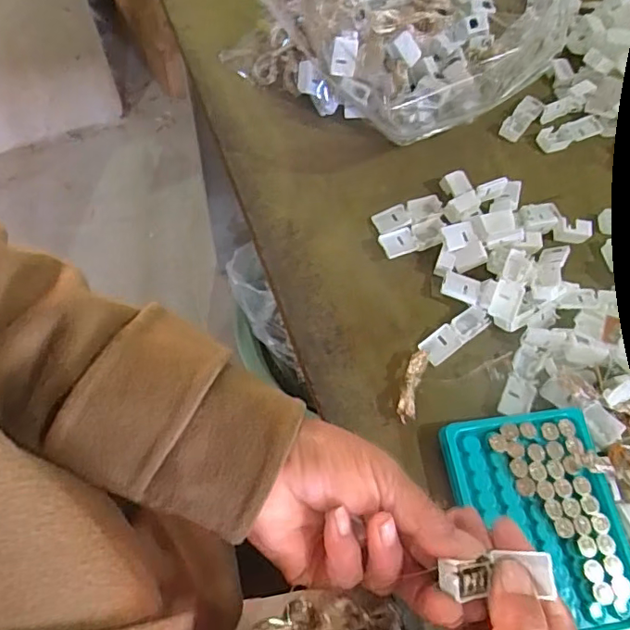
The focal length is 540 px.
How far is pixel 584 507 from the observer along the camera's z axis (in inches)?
12.77

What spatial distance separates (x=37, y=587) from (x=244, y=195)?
0.305 meters

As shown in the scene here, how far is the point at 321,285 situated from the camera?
394mm

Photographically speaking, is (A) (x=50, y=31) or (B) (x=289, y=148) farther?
(A) (x=50, y=31)

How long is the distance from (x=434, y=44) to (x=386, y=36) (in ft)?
0.136

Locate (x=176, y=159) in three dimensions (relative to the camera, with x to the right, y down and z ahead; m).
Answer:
(-0.326, -0.365, 1.266)

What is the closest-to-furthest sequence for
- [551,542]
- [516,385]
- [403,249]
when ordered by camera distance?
[551,542] < [516,385] < [403,249]

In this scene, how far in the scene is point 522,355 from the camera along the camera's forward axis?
38.0 cm

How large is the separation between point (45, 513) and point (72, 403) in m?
0.066

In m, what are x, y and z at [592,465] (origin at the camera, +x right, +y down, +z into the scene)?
(0.168, 0.091, 0.326)

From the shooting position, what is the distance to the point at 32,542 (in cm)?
17.9

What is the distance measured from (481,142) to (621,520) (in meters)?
0.306

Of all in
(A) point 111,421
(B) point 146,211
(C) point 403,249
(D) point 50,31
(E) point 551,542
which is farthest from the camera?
(B) point 146,211

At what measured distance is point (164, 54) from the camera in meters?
1.188

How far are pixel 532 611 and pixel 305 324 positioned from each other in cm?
21.8

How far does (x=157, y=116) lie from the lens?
4.234ft

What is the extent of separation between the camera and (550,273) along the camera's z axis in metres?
0.387

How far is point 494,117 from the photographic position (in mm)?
464

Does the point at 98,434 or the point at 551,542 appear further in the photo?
the point at 551,542

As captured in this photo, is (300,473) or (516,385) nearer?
(300,473)

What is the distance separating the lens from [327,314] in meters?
0.385

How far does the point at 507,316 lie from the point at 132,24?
1.326m

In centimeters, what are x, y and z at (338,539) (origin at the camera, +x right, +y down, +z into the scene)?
(1.1, 10.4, 24.9)
